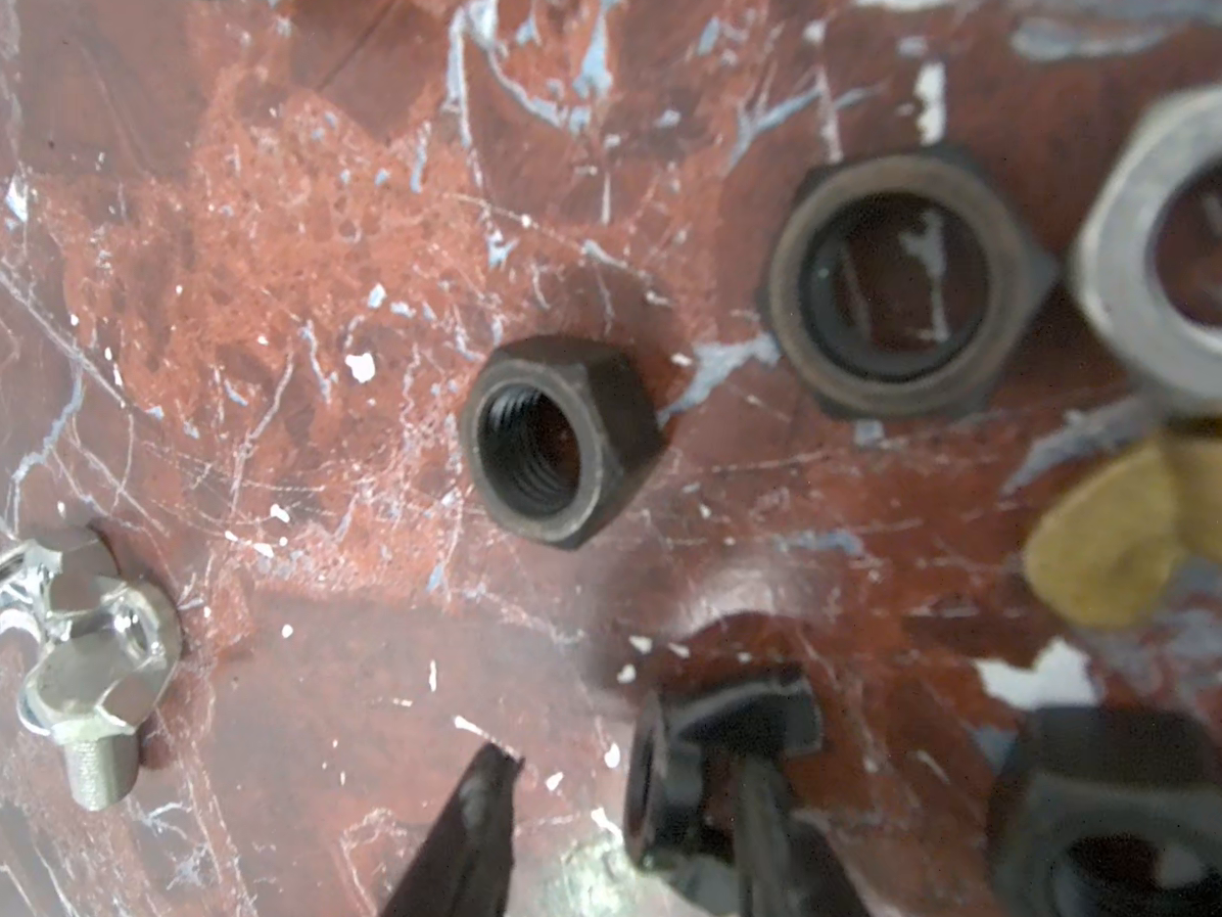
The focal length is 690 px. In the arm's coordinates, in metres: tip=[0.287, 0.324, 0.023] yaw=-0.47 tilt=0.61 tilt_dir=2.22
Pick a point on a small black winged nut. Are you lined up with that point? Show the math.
Small black winged nut: at (694, 776)
Spot straight below the gripper: (636, 741)
Offset right in the picture ≈ 0.011 m
Offset up in the picture ≈ 0.001 m
Picture right, in the arm's axes = (cos(yaw), sin(yaw)) = (cos(-0.47), sin(-0.47)) = (0.892, -0.453)
Picture up, in the arm's axes = (-sin(yaw), cos(yaw)) = (0.453, 0.892)
Move = offset right · picture right + offset up · picture up = 0.011 · (0.892, -0.453) + 0.001 · (0.453, 0.892) = (0.010, -0.004) m
New position = tip + move = (0.287, 0.324) + (0.010, -0.004) = (0.297, 0.320) m
Distance to move = √(0.010² + (-0.004)²) = 0.011 m
Lined up (within 0.02 m)? 0.011 < 0.02, so yes
